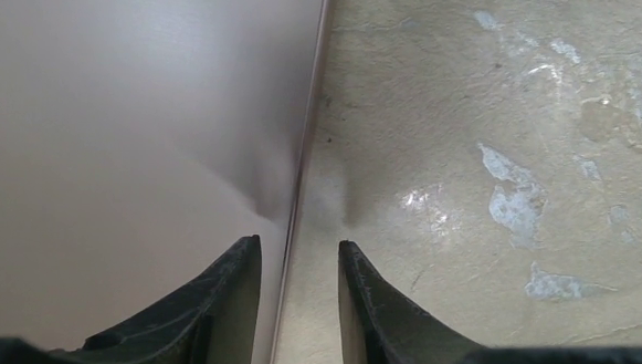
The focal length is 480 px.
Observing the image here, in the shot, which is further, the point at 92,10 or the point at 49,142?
the point at 49,142

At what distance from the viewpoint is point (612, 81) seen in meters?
0.124

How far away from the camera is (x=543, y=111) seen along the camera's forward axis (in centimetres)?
13.1

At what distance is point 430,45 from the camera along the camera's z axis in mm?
126

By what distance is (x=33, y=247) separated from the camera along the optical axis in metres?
0.184

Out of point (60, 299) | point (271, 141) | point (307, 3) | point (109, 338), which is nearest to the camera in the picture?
point (109, 338)

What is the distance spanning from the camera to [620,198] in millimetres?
142

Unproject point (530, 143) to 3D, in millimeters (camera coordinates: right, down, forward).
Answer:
(61, -11, 137)

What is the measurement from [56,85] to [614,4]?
0.157 metres

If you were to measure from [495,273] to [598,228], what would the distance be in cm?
3.5

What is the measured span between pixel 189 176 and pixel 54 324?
0.362ft

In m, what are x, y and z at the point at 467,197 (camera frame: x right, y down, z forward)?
(0.046, 0.005, 0.149)

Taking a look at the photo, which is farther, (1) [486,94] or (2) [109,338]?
(1) [486,94]

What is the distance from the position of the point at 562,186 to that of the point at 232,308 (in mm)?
105

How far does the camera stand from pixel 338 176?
151 mm

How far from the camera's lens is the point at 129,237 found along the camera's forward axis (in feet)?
0.571

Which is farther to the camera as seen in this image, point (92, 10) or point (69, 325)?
point (69, 325)

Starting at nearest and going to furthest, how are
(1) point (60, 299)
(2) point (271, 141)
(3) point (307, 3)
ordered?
(3) point (307, 3), (2) point (271, 141), (1) point (60, 299)

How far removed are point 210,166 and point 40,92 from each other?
0.187ft

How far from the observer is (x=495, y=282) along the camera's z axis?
0.544 ft

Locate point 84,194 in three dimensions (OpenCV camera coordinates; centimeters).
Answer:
(-8.3, 0.4, 16.6)

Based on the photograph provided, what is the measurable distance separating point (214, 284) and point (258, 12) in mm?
71

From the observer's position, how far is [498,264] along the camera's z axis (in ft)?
0.530
